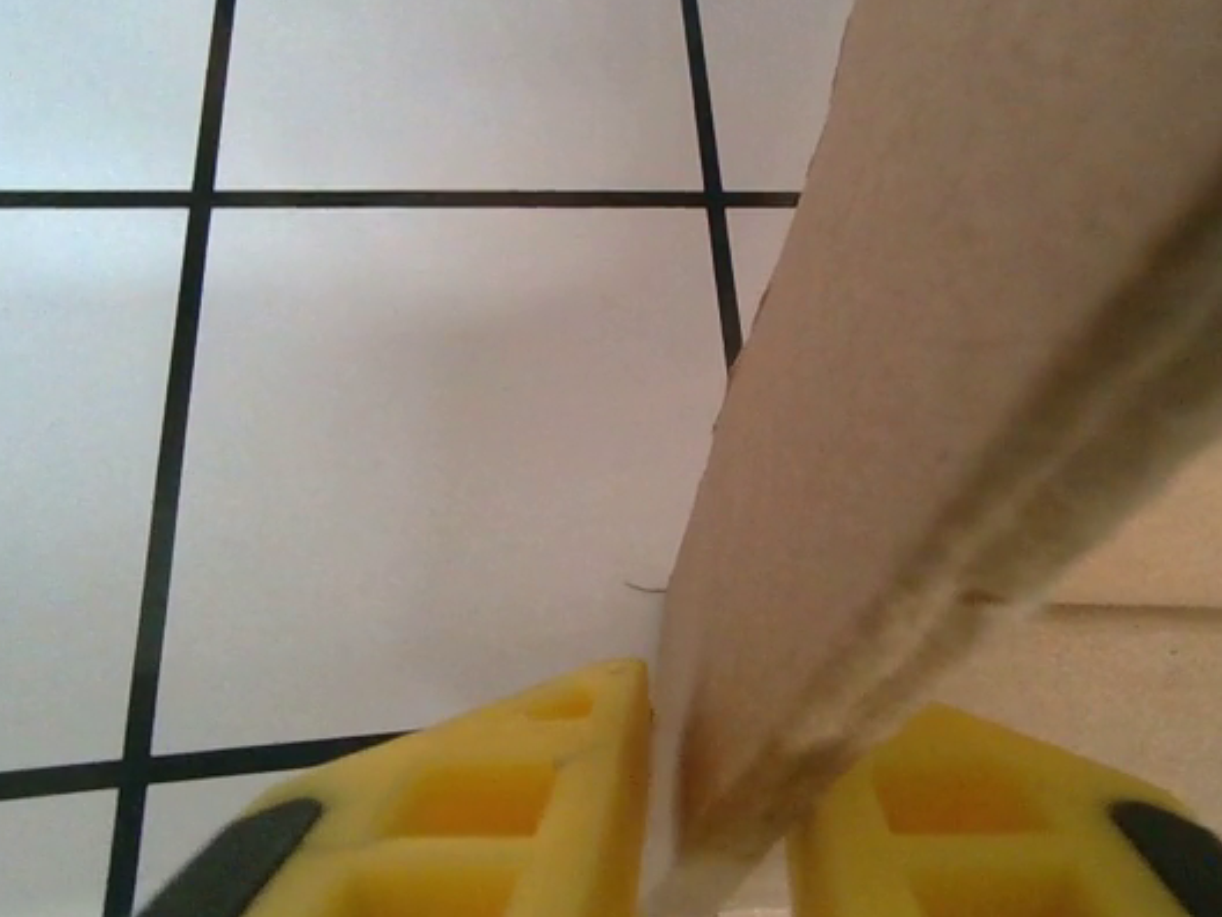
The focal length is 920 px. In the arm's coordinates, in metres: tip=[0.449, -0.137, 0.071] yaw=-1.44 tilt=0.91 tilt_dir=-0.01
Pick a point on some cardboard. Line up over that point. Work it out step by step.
Cardboard: pixel (968, 353)
Where the gripper would land: (712, 704)
Error right in the picture ~ 0.004 m
Error up in the picture ~ 0.014 m
Picture right, in the arm's axes = (cos(yaw), sin(yaw)) = (cos(-1.44), sin(-1.44)) = (0.130, -0.991)
Picture up, in the arm's axes = (-sin(yaw), cos(yaw)) = (0.991, 0.130)
Move = error right * picture right + error up * picture up = 0.004 * (0.130, -0.991) + 0.014 * (0.991, 0.130) = (0.014, -0.002) m
New position = tip + move = (0.449, -0.137) + (0.014, -0.002) = (0.463, -0.139) m
Length of the move = sqrt(0.014**2 + (-0.002)**2) = 0.014 m
Lined up to begin with (within 0.02 m)? 0.014 < 0.02, so yes
